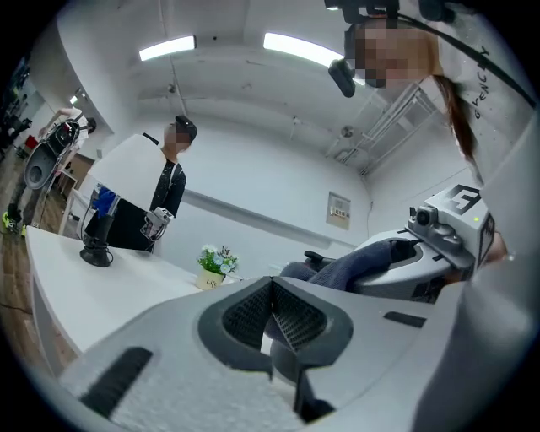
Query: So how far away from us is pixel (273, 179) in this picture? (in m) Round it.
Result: around 1.93 m
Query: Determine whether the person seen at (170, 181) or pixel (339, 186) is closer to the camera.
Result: the person seen at (170, 181)
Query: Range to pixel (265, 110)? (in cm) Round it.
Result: around 189 cm
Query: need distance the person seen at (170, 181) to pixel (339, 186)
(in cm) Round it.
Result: around 243 cm
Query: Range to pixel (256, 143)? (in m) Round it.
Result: around 2.09 m
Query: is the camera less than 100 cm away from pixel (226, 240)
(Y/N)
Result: N
